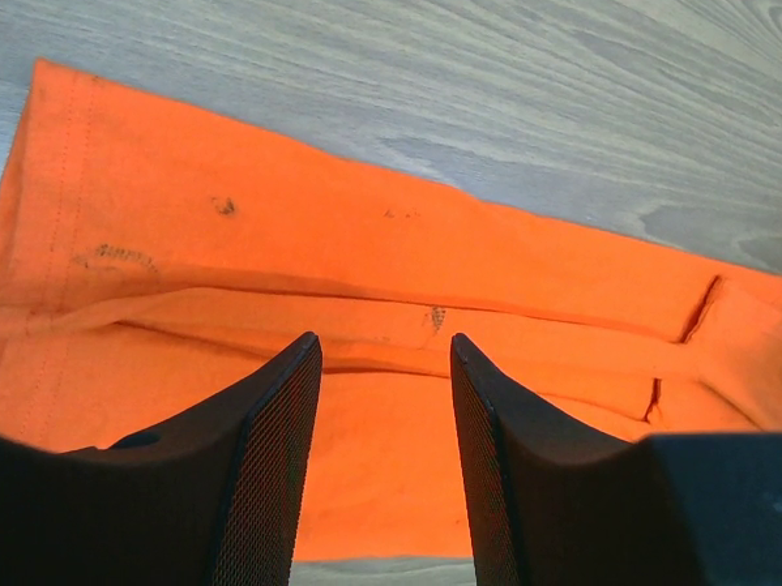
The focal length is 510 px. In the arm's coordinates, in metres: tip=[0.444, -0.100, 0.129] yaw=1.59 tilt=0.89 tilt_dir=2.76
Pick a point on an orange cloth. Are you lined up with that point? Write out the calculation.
Orange cloth: at (170, 239)
Going straight down, the gripper lands at: (295, 302)
Gap right in the picture: about -0.053 m
Gap up in the picture: about 0.031 m
Picture right, in the arm's axes = (cos(yaw), sin(yaw)) = (cos(1.59), sin(1.59)) = (-0.019, 1.000)
Picture up, in the arm's axes = (-sin(yaw), cos(yaw)) = (-1.000, -0.019)
Move = gap right * picture right + gap up * picture up = -0.053 * (-0.019, 1.000) + 0.031 * (-1.000, -0.019) = (-0.030, -0.054) m
Goal = tip + move = (0.444, -0.100) + (-0.030, -0.054) = (0.414, -0.154) m
Distance to move = sqrt((-0.030)^2 + (-0.054)^2) = 0.062 m
Lined up (within 0.02 m)? 0.062 >= 0.02, so no
